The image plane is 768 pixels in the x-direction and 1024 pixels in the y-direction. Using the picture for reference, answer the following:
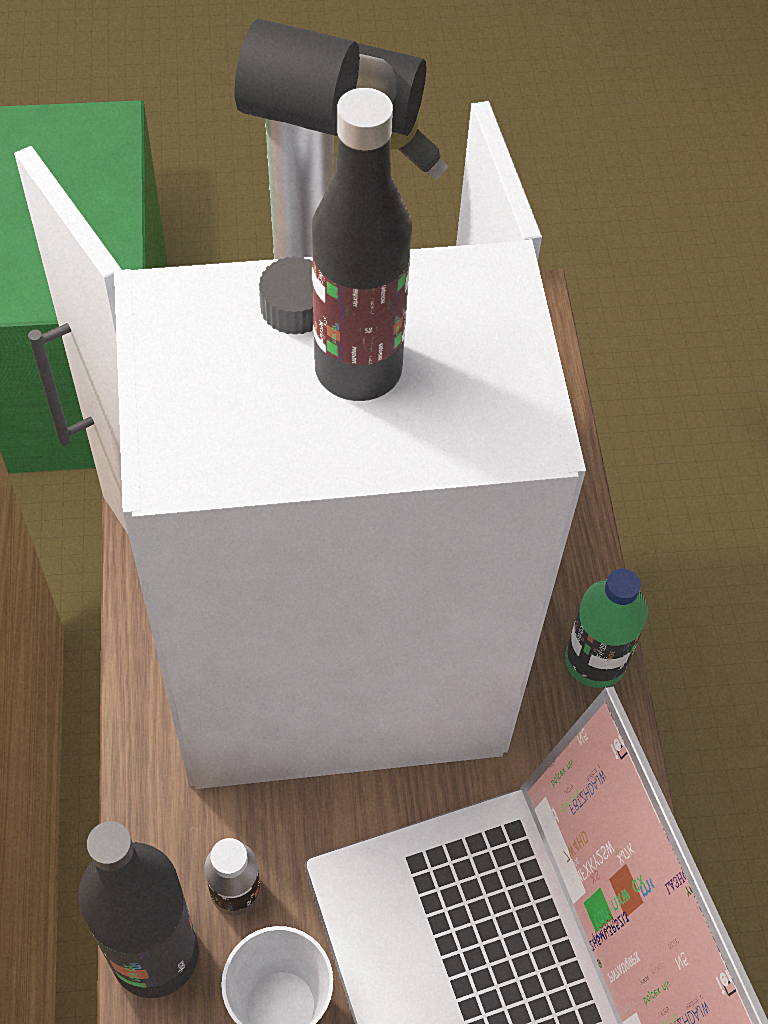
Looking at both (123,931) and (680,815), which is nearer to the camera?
(123,931)

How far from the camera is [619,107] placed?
9.882 ft

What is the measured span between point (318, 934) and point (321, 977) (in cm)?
7.7

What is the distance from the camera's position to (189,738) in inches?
48.20

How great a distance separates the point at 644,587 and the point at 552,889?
1.197 metres

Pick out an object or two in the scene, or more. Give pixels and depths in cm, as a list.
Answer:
- bottle (361,257): 83.9 cm

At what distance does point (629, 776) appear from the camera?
3.797 feet

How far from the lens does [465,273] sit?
40.17 inches

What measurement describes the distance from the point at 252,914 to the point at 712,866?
3.635 ft

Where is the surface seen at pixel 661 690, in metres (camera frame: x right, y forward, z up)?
(0.449, 2.322, -0.289)

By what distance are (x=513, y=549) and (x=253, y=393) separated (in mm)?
213

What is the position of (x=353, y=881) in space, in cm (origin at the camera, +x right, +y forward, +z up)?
(-2.7, 127.5, -32.8)

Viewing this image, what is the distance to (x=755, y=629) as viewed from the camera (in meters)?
2.385

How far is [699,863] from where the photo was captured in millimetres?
2176

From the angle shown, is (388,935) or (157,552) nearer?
(157,552)

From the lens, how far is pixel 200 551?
957 millimetres

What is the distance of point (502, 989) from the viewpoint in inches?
48.41

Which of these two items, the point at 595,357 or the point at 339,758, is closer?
the point at 339,758
